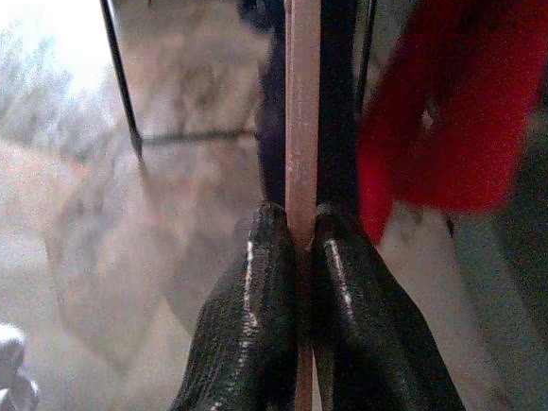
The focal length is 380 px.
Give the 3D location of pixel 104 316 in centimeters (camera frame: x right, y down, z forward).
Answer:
(-30.9, 20.1, 69.5)

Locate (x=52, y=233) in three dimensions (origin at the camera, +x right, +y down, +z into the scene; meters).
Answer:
(-0.456, 0.058, 0.779)

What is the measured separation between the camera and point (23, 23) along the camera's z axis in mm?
1155

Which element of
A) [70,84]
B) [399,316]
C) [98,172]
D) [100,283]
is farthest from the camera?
[70,84]

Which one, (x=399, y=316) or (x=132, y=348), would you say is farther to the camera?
(x=132, y=348)

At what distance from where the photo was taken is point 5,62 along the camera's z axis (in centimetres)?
105.0

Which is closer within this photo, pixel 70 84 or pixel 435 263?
pixel 435 263

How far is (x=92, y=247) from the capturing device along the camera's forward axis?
768 mm

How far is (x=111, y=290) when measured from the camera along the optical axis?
722 millimetres

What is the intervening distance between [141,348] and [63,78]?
774mm

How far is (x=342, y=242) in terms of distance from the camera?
0.07m

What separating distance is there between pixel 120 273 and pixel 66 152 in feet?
1.16

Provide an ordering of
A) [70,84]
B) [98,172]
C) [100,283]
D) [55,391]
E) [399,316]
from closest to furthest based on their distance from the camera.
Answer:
1. [399,316]
2. [55,391]
3. [100,283]
4. [98,172]
5. [70,84]

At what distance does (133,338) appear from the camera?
67.6 centimetres

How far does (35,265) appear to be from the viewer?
0.74m

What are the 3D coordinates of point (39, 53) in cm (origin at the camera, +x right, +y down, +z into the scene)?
(-67.9, -44.0, 108.0)

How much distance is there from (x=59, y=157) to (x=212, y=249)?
440mm

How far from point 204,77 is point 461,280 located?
0.81m

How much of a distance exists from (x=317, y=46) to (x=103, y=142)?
93.9cm

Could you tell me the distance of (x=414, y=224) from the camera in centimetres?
83.3

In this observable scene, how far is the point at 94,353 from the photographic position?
0.66 meters

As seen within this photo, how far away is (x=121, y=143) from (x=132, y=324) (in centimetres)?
44.2
